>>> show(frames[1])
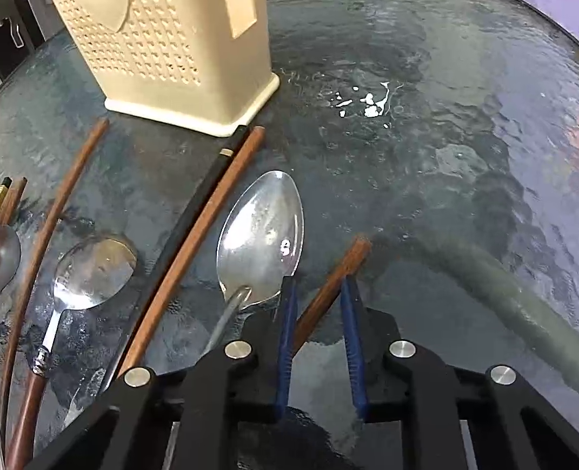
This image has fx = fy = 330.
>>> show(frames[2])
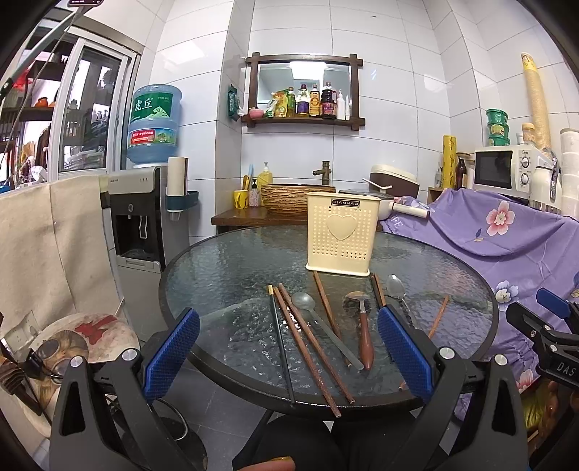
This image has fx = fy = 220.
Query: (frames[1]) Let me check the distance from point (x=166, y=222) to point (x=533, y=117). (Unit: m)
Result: 0.241 m.
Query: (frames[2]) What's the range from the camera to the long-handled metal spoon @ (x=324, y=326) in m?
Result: 0.281 m.
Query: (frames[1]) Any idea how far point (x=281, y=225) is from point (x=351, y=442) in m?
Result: 0.093 m.
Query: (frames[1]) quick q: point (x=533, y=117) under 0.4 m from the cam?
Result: Yes.
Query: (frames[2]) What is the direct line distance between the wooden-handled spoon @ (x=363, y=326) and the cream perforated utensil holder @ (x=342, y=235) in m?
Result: 0.203 m.
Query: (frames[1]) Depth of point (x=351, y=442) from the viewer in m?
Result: 0.106 m.
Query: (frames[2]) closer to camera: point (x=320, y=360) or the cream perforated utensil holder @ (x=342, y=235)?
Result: Point (x=320, y=360).
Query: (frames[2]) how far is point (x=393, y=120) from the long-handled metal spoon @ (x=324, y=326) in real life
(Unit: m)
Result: 1.465 m.
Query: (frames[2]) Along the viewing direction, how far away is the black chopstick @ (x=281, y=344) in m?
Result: 0.243 m.
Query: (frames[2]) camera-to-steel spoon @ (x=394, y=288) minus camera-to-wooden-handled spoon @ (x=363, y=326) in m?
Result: 0.098 m.
